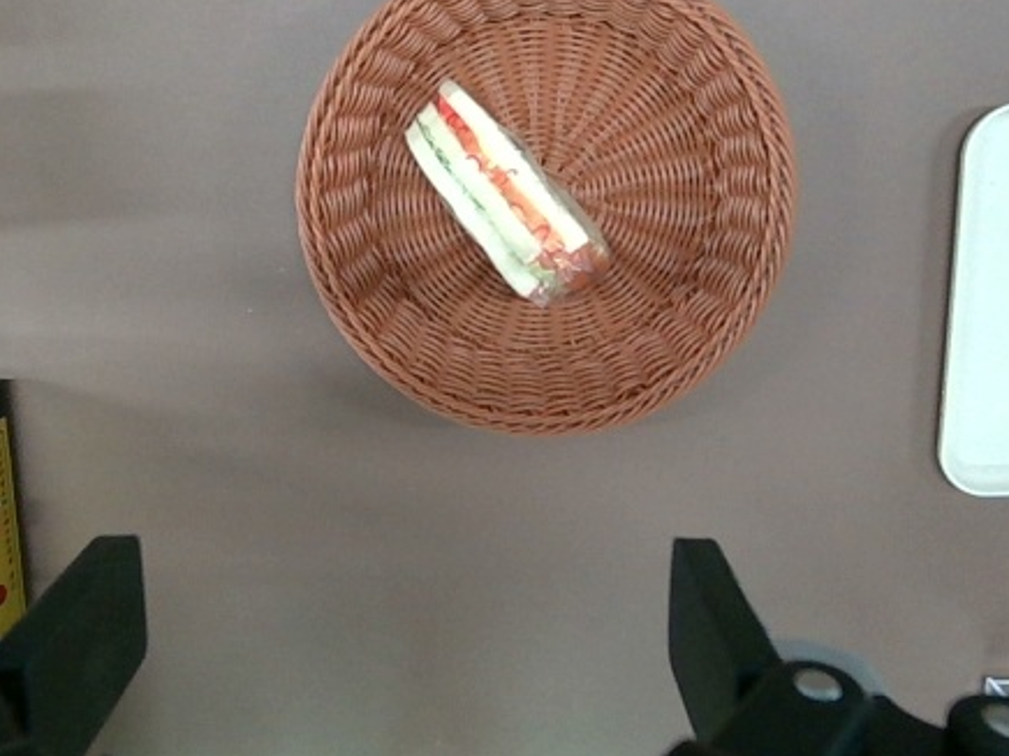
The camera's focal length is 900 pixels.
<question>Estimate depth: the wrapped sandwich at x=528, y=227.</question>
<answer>~47 cm</answer>
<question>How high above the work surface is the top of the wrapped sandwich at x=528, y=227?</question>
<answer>~13 cm</answer>
